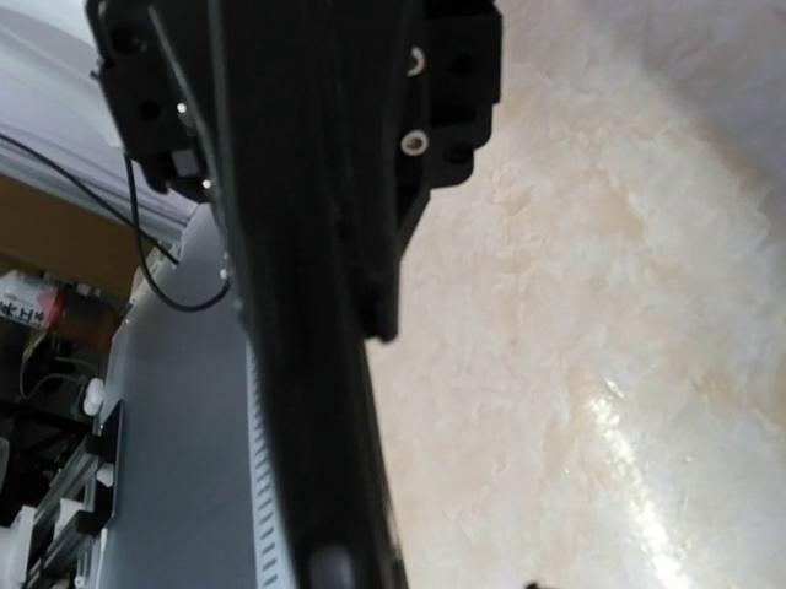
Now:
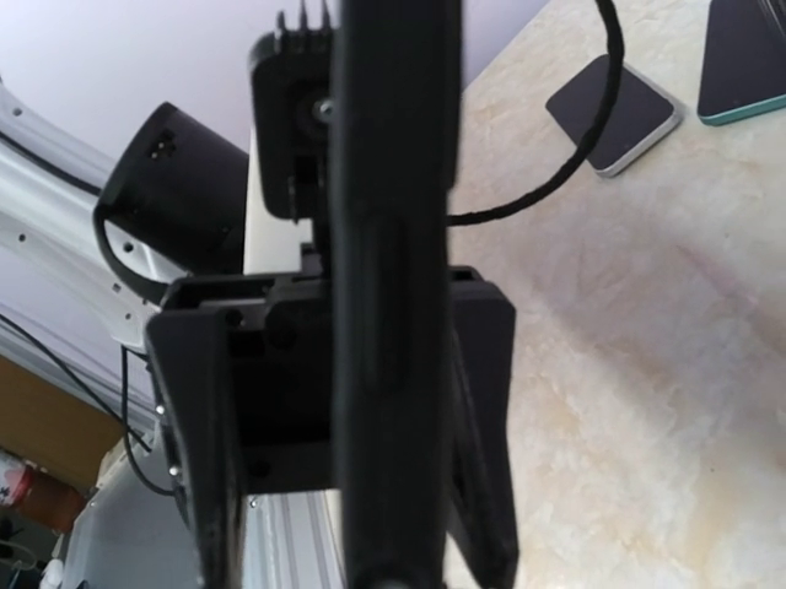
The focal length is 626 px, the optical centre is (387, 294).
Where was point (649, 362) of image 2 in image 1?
[734, 155]
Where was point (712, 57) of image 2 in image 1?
out of view
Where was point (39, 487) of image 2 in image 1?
[73, 309]
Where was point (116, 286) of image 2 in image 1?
[97, 86]
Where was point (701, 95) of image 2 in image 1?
out of view
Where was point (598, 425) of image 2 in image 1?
[667, 231]
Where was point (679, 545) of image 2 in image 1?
[765, 392]
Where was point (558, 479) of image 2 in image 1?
[614, 296]
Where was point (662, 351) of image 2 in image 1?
[752, 141]
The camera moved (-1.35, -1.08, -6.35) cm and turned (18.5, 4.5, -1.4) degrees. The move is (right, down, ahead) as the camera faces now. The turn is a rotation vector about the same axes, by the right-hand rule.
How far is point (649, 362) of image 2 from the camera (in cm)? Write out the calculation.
In image 1: (734, 155)
Lens distortion: too large to triangulate
Depth ~ 31.2 cm
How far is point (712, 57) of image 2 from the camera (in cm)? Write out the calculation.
In image 1: out of view, so can't triangulate
Depth ~ 38.5 cm
